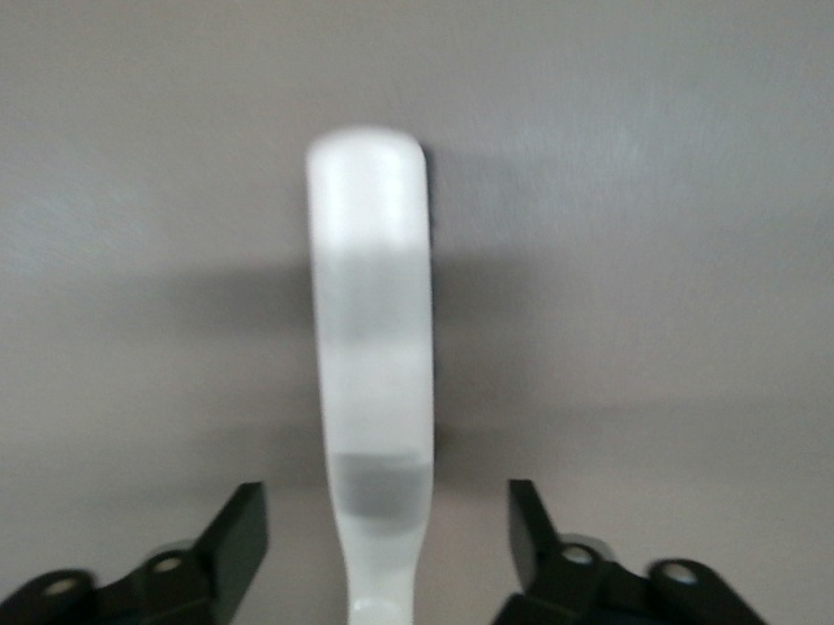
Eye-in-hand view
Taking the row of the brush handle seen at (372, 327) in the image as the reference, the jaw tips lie below it.
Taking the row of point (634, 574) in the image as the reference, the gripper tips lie above it.
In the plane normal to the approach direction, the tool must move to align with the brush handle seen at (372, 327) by 0in to the left and 2in up.
